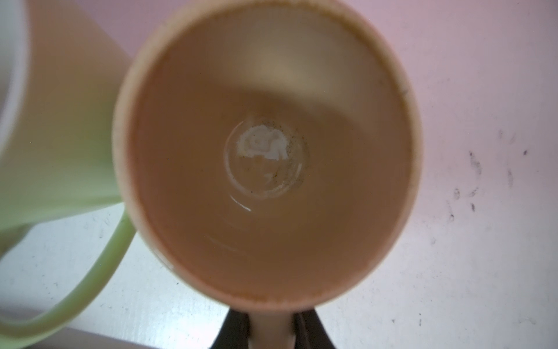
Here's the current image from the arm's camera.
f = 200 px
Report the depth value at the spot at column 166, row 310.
5.5 in.

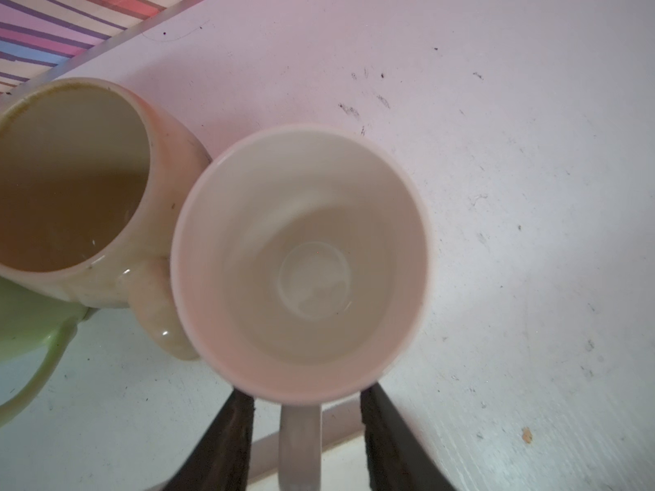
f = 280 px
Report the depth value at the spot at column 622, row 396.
6.8 in.

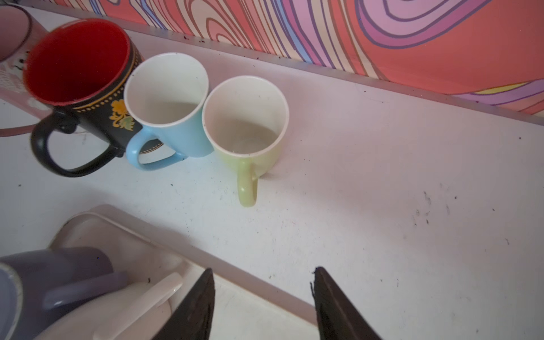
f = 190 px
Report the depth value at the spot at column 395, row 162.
10.7 in.

